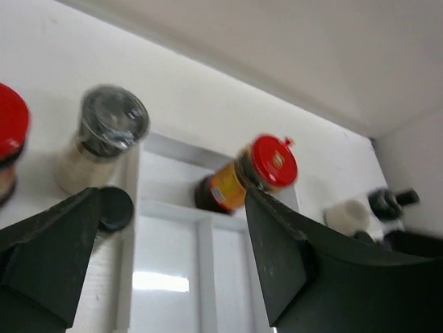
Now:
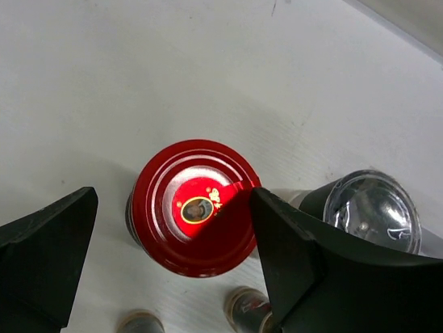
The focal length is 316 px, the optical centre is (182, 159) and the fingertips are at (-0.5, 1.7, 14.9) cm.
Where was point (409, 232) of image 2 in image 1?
[143, 117]
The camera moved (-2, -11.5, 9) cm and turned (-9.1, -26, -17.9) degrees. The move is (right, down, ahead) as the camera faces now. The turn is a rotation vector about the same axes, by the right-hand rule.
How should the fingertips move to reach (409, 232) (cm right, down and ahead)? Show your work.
Match in image 1: (143, 117)
Lens distortion: small
With the camera's turn undone = (143, 117) rotated by (9.1, 26, 17.9) degrees = (315, 73)
Shift in y = 73 − 232 = -159 px
Pixels from centre = 73 − 159 = -86 px
Depth = (focal length × move down − pixels from centre × move ahead) ÷ shift = (316 × (-11.5) − (-86) × 9) ÷ (-159) = (-3634 − (-774)) ÷ (-159) = -2860 ÷ (-159) = 18.0 cm
Right of the camera ≈ 13.2 cm
Down from the camera ≈ 4.2 cm
Offset = (right, down, depth) − fingertips = (13.2, 4.2, 18.0) − (-0.5, 1.7, 14.9) = (13.7, 2.5, 3.1) cm
Would closing now pinch that exact spot? no
